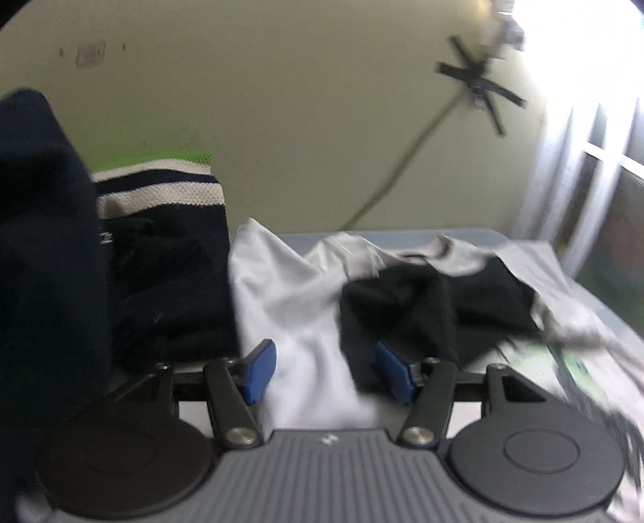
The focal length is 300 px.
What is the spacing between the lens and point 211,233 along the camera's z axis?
220 mm

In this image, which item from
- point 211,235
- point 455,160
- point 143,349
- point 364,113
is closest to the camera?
point 143,349

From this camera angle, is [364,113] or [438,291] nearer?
[438,291]

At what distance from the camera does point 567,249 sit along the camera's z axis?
0.543m

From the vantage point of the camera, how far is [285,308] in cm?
19.5

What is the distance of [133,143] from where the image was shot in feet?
0.811

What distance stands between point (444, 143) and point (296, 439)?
1.565 feet

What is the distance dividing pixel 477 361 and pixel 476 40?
45.9 cm

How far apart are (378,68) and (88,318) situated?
0.387 metres

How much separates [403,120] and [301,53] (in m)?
0.171

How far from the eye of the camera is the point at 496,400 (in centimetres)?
7.0

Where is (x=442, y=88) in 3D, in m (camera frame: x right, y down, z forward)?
(0.170, -0.277, 0.357)

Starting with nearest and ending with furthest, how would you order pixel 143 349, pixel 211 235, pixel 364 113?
pixel 143 349, pixel 211 235, pixel 364 113

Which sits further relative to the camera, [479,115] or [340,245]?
[479,115]

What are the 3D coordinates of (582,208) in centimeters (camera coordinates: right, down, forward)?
(58.6, -15.8, 49.3)

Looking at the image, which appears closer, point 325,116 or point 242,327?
point 242,327

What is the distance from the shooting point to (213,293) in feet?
0.630

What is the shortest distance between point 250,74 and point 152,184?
159 mm

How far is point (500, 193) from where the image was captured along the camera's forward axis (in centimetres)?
54.2

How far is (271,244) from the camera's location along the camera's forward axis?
0.230 meters

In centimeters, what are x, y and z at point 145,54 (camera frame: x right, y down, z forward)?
(-18.0, -22.3, 19.8)

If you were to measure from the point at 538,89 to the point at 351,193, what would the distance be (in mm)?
484

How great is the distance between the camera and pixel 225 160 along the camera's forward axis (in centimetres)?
31.0
